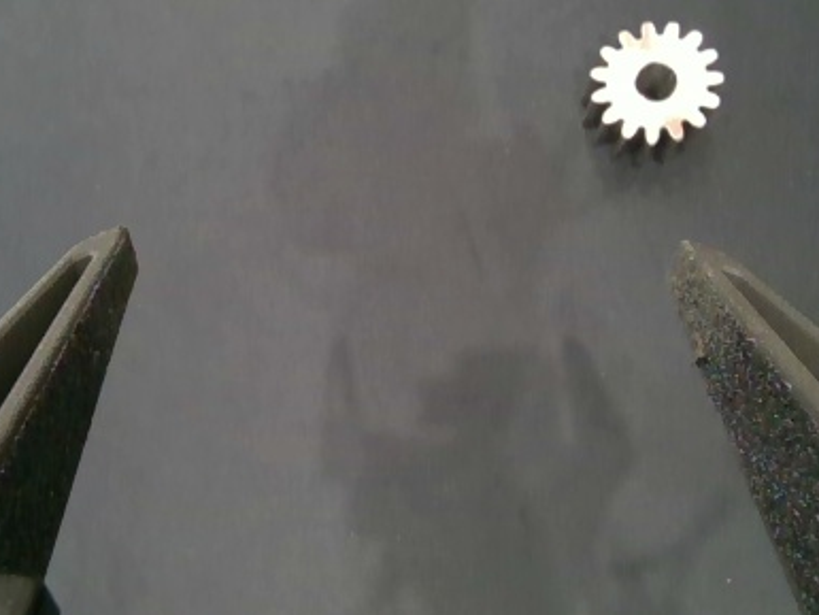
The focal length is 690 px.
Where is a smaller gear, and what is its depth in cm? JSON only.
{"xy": [649, 96], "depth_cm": 29.8}
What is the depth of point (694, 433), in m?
0.293
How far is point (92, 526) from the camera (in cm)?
34.3
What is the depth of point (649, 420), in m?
0.297
